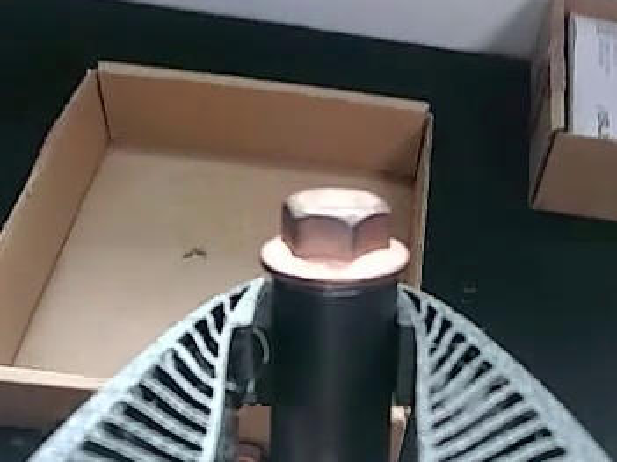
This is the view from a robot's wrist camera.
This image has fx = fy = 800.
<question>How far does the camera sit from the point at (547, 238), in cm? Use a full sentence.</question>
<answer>From the viewpoint of this photo, the point at (547, 238) is 38.4 centimetres away.</answer>
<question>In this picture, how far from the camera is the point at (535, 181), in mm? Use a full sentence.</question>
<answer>From the lens, the point at (535, 181) is about 389 millimetres away.</answer>
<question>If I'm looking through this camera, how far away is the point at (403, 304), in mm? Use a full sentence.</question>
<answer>The point at (403, 304) appears at a camera distance of 126 millimetres.</answer>
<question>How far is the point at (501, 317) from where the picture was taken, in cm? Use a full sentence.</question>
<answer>From where the picture was taken, the point at (501, 317) is about 35.5 centimetres away.</answer>
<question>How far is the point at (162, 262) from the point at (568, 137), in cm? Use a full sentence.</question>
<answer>The point at (568, 137) lies at a distance from the point at (162, 262) of about 19.6 centimetres.</answer>
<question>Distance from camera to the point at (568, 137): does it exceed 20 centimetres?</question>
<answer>yep</answer>
